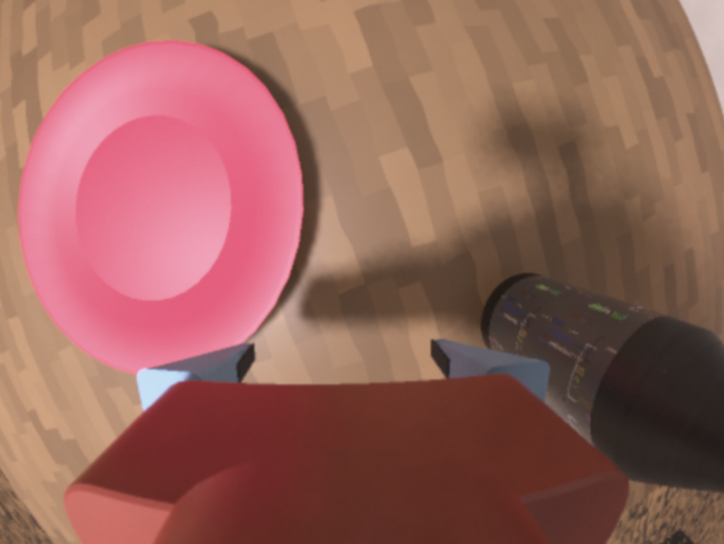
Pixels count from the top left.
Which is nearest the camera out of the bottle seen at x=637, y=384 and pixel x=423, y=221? The bottle seen at x=637, y=384
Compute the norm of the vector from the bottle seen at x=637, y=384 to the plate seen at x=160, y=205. 25.6 cm
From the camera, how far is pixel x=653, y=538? 126.3 cm
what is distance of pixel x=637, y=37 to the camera 21.0 cm
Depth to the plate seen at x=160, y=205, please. 20.4 cm
